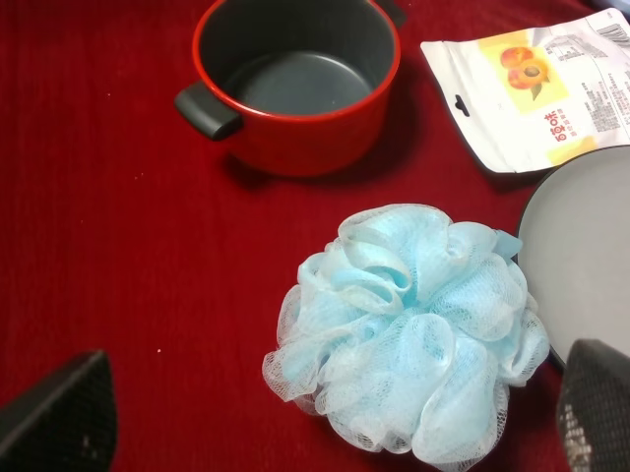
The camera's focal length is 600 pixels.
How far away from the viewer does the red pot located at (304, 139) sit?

406mm from the camera.

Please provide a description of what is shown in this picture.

The picture shows a light blue bath pouf on a dark red surface, together with a red pot with a dark interior, a white food packet and a round grey object, with parts of a gripper at the lower corners.

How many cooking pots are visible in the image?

One cooking pot.

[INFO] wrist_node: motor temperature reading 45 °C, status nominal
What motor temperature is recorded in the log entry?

45 °C

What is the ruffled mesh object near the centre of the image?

It is a bath pouf.

